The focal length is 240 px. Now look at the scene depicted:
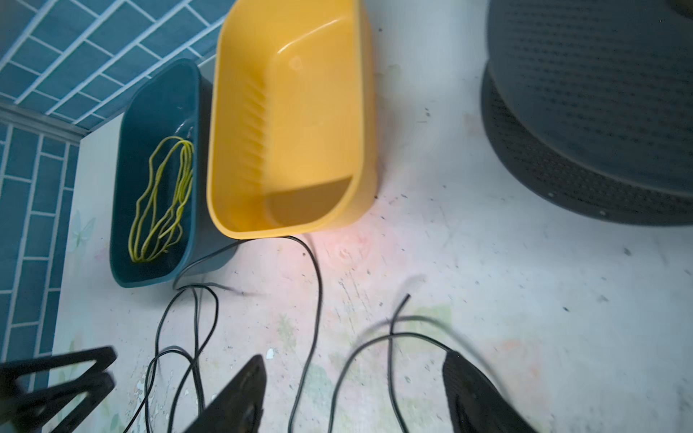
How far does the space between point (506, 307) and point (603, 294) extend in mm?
56

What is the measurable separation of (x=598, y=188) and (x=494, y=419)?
0.18 meters

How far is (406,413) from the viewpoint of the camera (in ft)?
0.65

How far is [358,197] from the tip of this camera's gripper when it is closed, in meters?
0.11

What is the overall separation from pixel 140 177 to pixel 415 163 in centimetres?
37.1

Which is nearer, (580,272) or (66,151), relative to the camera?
(580,272)

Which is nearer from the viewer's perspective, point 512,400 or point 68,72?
point 512,400

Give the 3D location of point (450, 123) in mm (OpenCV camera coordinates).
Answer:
(86, -84, 212)

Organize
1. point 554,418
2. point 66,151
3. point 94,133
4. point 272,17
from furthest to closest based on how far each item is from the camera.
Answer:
point 66,151, point 94,133, point 272,17, point 554,418

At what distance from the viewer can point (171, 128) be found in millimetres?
372

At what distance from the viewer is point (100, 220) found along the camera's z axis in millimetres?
471

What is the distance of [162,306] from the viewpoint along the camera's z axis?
351 mm

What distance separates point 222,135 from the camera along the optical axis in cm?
25.2

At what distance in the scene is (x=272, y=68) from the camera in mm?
310

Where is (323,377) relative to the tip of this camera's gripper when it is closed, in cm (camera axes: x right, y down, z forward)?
(-2.6, 8.4, 13.7)

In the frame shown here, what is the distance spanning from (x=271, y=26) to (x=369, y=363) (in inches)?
14.12

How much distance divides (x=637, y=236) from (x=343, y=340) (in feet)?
0.73

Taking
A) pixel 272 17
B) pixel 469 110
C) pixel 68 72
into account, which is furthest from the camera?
pixel 68 72

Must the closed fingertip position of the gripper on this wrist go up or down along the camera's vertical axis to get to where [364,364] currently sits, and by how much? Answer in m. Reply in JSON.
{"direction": "down", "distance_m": 0.064}

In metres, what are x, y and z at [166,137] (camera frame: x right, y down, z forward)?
(-0.284, -0.127, 0.371)

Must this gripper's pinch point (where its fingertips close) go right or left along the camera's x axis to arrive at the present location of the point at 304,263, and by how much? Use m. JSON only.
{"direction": "left", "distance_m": 0.049}

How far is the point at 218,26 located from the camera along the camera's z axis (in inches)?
14.98

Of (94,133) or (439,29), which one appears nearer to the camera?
(439,29)

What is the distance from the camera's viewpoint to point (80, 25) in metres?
0.36

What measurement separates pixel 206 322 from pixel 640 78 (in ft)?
1.35

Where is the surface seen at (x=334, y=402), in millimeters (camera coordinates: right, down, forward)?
(-17, 151, 224)

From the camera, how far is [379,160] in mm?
236
